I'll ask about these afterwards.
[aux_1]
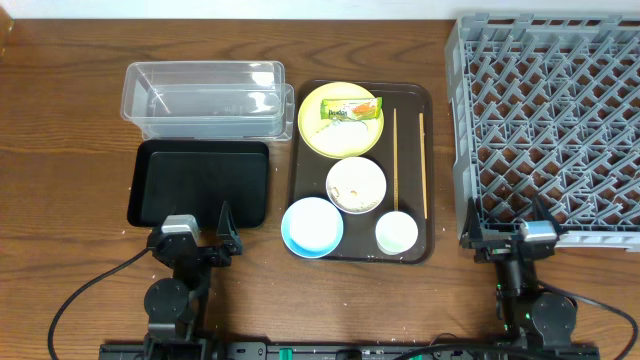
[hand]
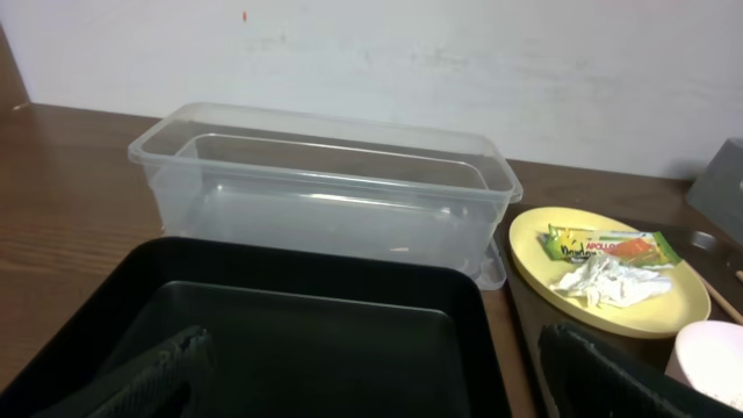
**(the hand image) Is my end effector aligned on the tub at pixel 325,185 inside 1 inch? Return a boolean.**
False

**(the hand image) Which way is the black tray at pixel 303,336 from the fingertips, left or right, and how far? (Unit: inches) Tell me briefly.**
Should be 2.1 inches to the left.

